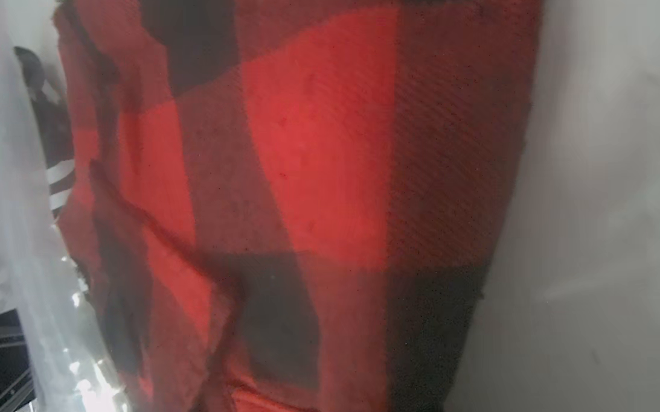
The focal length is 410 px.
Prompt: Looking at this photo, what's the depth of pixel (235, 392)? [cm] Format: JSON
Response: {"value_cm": 11}

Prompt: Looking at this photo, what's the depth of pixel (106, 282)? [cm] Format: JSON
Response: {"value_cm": 16}

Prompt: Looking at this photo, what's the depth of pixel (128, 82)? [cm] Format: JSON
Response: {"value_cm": 12}

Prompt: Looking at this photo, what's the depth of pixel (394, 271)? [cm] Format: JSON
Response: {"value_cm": 7}

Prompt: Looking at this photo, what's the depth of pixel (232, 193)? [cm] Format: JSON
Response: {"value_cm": 9}

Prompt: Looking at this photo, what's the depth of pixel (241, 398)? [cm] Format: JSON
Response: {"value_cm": 11}

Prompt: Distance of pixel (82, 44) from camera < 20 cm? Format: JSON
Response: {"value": true}

